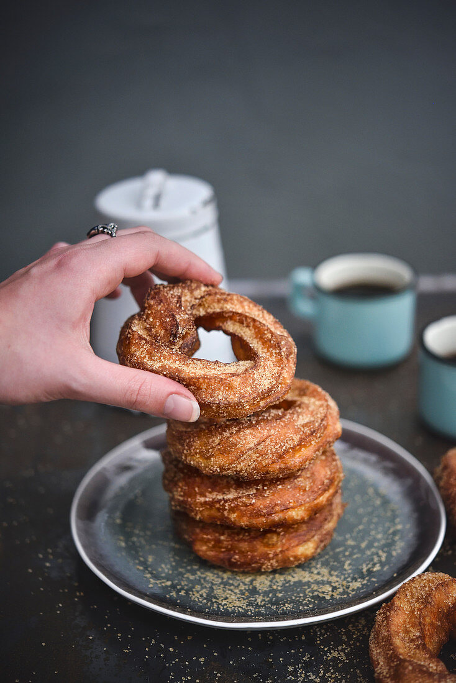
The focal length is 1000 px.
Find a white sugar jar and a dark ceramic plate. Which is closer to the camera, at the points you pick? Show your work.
White sugar jar: pixel (172, 222), depth: about 63.2 cm
Dark ceramic plate: pixel (273, 598), depth: about 51.0 cm
Compare the depths: 51.0 < 63.2
Answer: dark ceramic plate
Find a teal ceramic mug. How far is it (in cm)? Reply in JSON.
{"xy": [358, 308], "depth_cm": 68.9}
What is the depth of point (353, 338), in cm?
70.7
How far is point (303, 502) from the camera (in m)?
0.519
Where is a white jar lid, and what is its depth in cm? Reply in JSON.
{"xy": [159, 203], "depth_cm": 64.7}
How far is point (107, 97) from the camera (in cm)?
75.3
